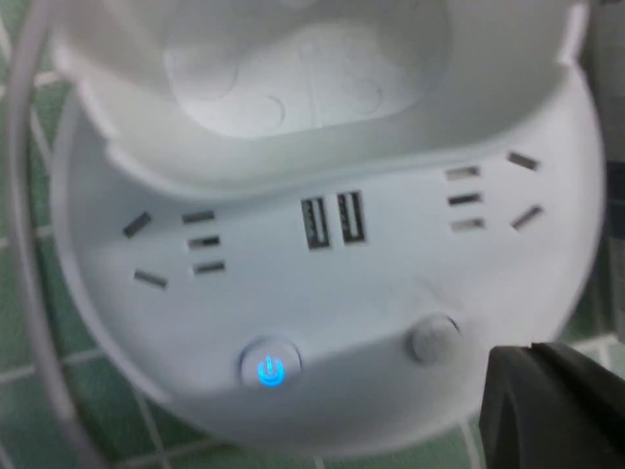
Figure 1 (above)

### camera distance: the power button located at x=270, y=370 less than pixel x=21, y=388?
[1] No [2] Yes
2

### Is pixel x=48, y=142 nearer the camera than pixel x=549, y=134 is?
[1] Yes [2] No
2

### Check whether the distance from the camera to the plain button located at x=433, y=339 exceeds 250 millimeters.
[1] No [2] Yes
1

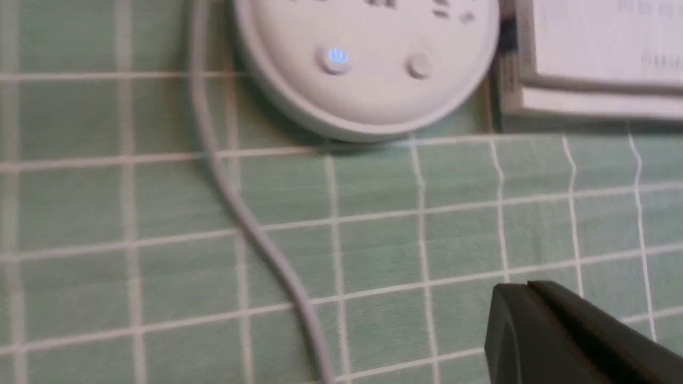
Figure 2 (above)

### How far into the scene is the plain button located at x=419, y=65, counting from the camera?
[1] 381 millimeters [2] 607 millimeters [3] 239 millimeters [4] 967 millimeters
3

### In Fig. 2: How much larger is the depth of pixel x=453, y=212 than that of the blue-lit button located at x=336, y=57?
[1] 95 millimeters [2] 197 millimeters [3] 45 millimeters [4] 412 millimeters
3

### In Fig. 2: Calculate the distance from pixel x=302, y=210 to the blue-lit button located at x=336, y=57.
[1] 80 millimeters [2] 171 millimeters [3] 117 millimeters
1

